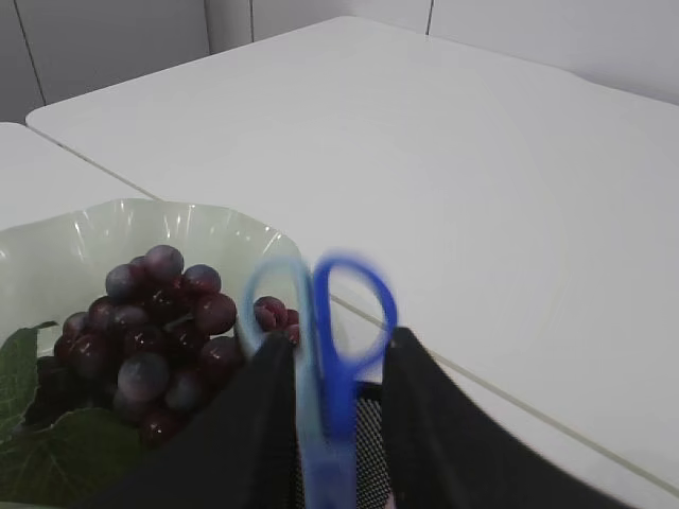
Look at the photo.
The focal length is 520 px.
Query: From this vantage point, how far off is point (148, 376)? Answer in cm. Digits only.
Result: 19.7
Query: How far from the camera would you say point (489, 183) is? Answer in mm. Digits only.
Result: 484
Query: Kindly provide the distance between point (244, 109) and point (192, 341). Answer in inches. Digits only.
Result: 16.4
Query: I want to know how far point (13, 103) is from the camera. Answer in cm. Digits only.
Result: 88.7
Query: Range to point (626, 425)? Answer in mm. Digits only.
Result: 287
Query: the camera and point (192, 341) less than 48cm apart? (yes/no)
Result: yes
